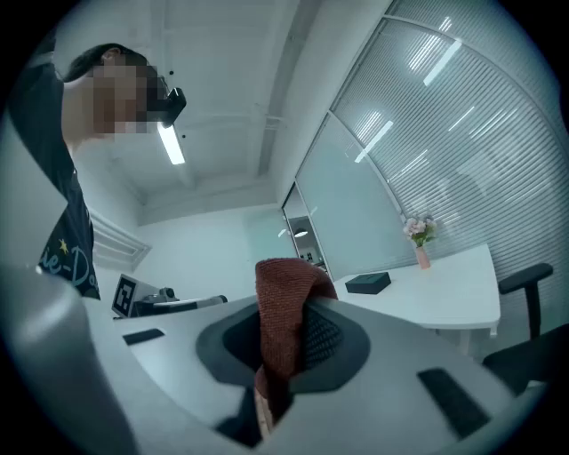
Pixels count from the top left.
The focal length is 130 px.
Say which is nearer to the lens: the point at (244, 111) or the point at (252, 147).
the point at (244, 111)
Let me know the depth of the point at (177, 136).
115 cm
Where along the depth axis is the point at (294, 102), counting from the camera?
150 cm
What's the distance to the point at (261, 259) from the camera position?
238 cm
